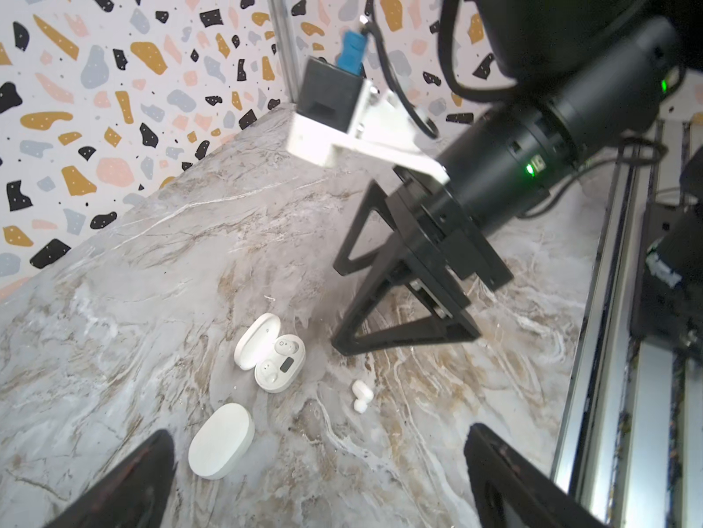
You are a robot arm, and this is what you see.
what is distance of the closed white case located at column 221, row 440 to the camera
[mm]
238 mm
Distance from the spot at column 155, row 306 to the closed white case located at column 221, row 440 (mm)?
225 mm
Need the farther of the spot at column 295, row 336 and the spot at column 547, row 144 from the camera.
the spot at column 295, row 336
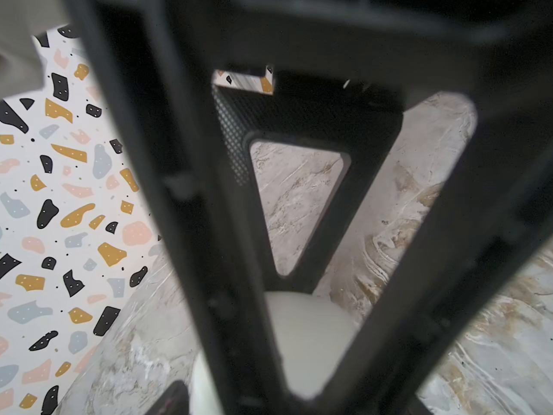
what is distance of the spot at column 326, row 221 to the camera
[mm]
104 mm
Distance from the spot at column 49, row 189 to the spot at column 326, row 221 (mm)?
616 mm
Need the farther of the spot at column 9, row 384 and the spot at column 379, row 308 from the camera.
the spot at column 9, row 384
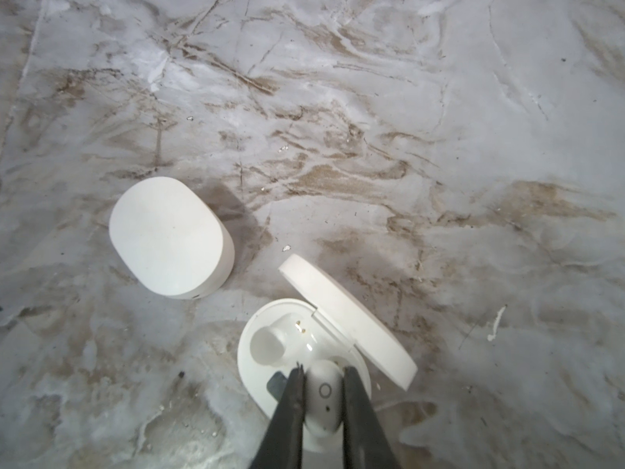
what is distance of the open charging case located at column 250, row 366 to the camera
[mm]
110 mm
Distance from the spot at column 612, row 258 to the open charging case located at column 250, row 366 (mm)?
190 mm
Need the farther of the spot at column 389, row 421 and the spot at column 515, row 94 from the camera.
the spot at column 515, row 94
